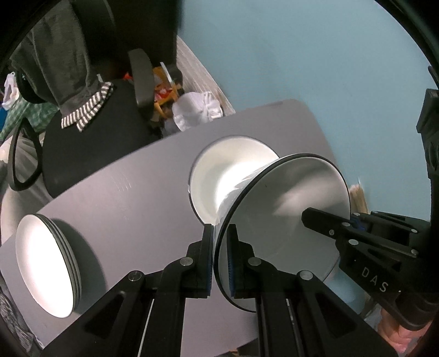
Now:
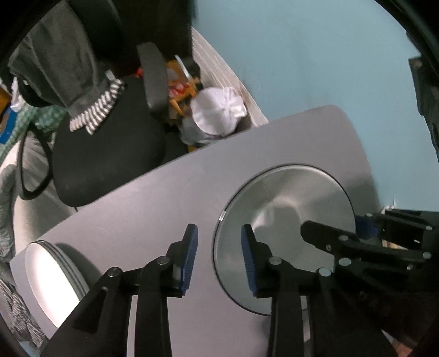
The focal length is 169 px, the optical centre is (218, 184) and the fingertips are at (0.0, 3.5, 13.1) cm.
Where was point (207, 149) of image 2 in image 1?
[183, 135]
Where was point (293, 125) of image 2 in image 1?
[255, 115]
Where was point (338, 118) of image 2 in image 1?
[298, 109]
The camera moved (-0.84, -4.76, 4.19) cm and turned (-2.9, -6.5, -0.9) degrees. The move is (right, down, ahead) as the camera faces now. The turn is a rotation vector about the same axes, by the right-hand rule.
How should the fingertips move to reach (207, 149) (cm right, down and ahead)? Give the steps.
Same point in image 1: (183, 135)
Lens distortion: too large to triangulate
Estimated depth ≈ 19.5 cm
Right of the camera = (x - centre x) * depth / focal length = (207 - 218) * 19.5 / 169 = -1.3 cm
Down from the camera = (y - centre y) * depth / focal length = (149 - 184) * 19.5 / 169 = -4.0 cm
Offset = (right, down, depth) - fingertips = (-1.3, -4.0, 19.5) - (0.0, 3.5, 13.1) = (-1.3, -7.5, 6.4) cm
Between the fingers? no
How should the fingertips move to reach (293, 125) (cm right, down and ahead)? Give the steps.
Same point in image 1: (255, 115)
Lens distortion: significant, but it mostly cancels in the depth
With the camera's turn undone = (255, 115) rotated by (2.9, 6.5, 0.9) degrees = (278, 103)
Parallax in y = 103 - 125 = -22 px
Pixels from centre = 103 - 184 = -81 px
Depth = (focal length * move down - pixels from centre * move ahead) / parallax = (169 * (-4.76) - (-81) * 4.19) / (-22) = (-804.44 - (-339.39)) / (-22) = -465.05 / (-22) = 21.1 cm
Right of the camera ≈ 10.5 cm
Down from the camera ≈ -8.4 cm
Offset = (right, down, depth) - fingertips = (10.5, -8.4, 21.1) - (0.0, 3.5, 13.1) = (10.5, -11.9, 8.0) cm
Between the fingers? no
